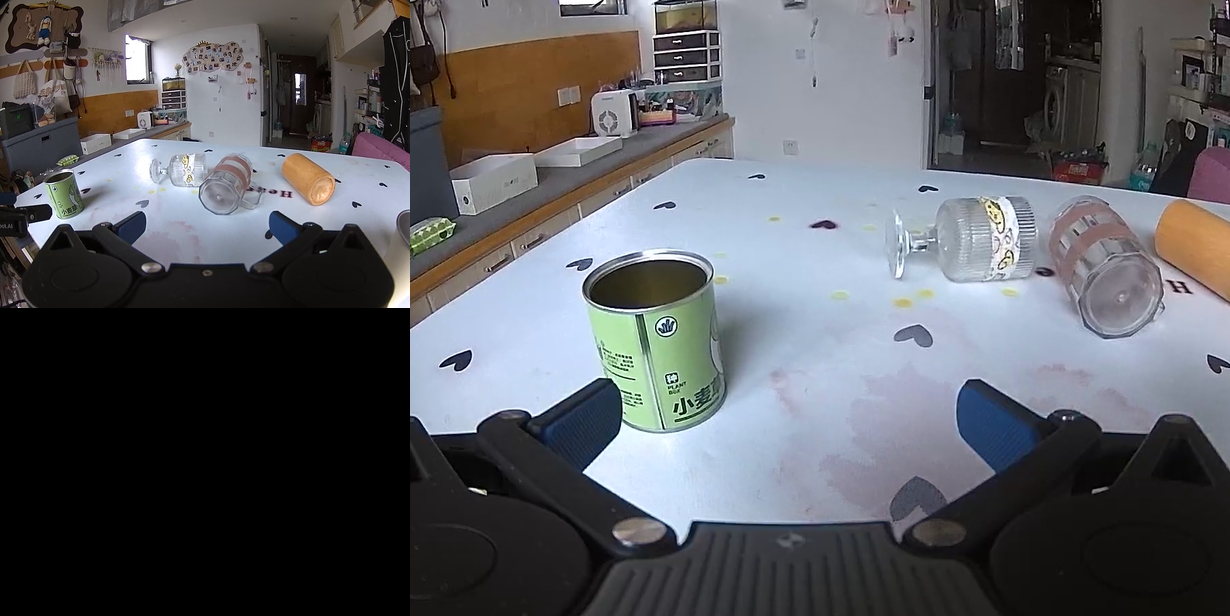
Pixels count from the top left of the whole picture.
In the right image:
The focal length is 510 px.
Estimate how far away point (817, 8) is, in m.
2.38
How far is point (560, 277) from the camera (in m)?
0.46
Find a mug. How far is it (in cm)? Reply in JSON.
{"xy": [1106, 276], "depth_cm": 30.8}
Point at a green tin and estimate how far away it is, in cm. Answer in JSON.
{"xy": [655, 340], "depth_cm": 24.4}
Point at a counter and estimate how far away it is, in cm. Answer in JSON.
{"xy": [546, 204], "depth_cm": 141.8}
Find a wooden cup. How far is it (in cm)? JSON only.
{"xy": [1210, 252], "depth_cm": 35.2}
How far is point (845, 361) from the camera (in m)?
0.33
